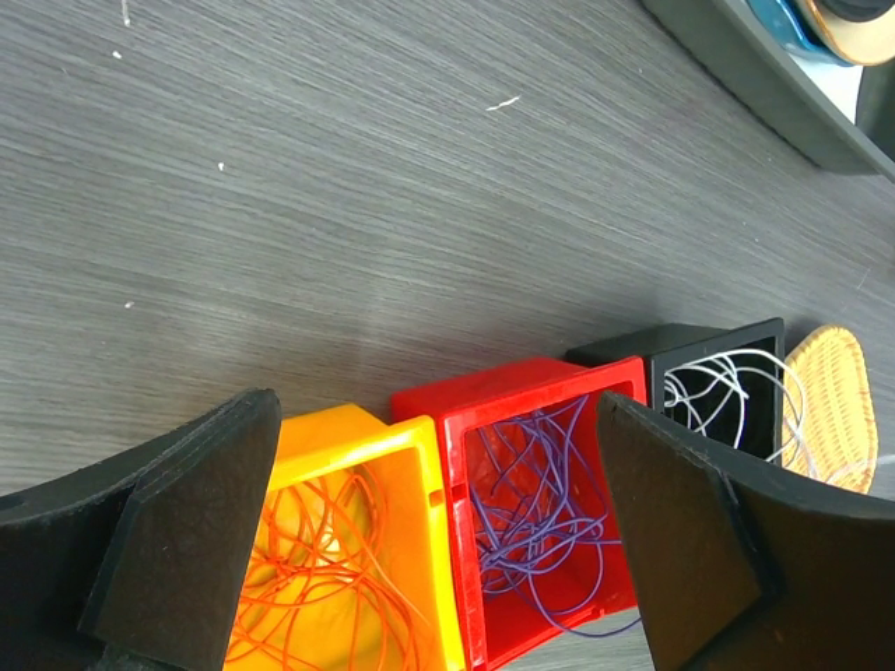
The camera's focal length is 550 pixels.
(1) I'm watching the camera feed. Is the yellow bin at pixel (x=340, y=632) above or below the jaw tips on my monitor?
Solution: below
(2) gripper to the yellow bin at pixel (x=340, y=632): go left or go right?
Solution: left
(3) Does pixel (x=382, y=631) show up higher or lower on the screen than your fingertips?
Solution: lower
